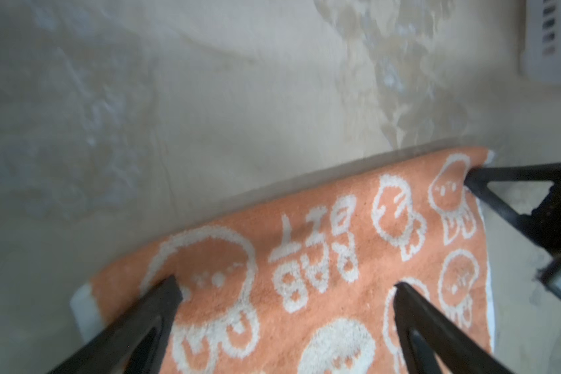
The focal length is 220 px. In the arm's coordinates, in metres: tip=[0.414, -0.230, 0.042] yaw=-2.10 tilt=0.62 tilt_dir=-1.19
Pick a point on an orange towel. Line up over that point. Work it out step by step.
Orange towel: pixel (286, 273)
Going straight down, the gripper lands at: (265, 274)
Error right in the picture ≈ 0.011 m
Error up in the picture ≈ -0.001 m
Picture right, in the arm's axes = (cos(yaw), sin(yaw)) = (cos(-2.10), sin(-2.10)) = (-0.505, -0.863)
Picture up, in the arm's axes = (-sin(yaw), cos(yaw)) = (0.863, -0.505)
Move = error right × picture right + error up × picture up = 0.011 × (-0.505, -0.863) + (-0.001) × (0.863, -0.505) = (-0.006, -0.009) m
Target = tip + move = (0.414, -0.230) + (-0.006, -0.009) = (0.408, -0.239) m
Length of the move = √((-0.006)² + (-0.009)²) = 0.011 m
Lined up before moving (within 0.02 m)? 0.011 < 0.02, so yes
